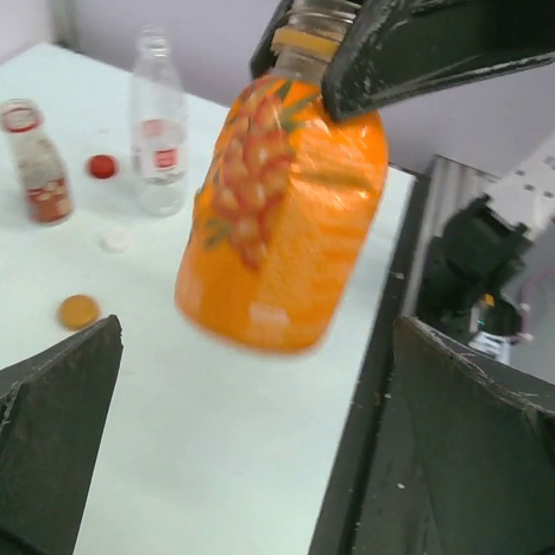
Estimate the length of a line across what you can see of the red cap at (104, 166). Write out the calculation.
Real size ~ 4.0 cm
Endpoints: (87, 166), (117, 166)
Apparent size = 117 - 87 = 30 px
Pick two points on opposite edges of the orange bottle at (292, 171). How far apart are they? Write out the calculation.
Real size ~ 5.9 cm
Endpoints: (217, 143), (377, 204)
Apparent size = sqrt((377 - 217)**2 + (204 - 143)**2) = 171 px
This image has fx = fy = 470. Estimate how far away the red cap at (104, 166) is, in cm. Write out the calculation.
Depth = focal length * real size / apparent size = 470 * 4.0 / 30 = 62.7 cm
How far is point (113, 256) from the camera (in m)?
0.553
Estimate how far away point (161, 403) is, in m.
0.450
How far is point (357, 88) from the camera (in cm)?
13.7
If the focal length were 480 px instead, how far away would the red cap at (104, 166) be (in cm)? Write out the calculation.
Depth = focal length * real size / apparent size = 480 * 4.0 / 30 = 64.0 cm
